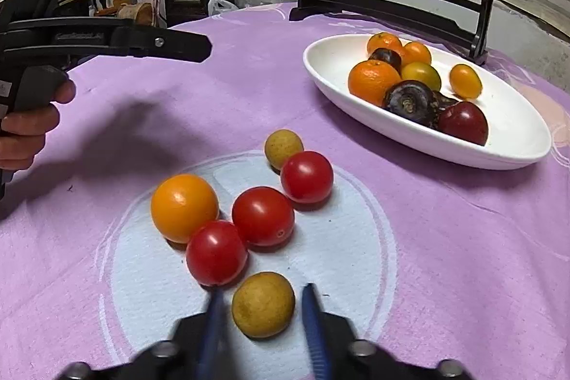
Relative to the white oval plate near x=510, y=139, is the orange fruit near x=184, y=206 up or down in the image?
Down
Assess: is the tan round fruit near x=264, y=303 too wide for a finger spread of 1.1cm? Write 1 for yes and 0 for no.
1
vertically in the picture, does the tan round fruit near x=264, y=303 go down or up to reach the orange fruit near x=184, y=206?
Up
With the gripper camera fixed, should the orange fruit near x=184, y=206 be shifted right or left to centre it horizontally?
Right
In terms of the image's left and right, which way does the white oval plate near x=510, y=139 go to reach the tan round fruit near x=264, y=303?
Left
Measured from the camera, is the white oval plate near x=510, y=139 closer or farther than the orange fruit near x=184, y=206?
Farther
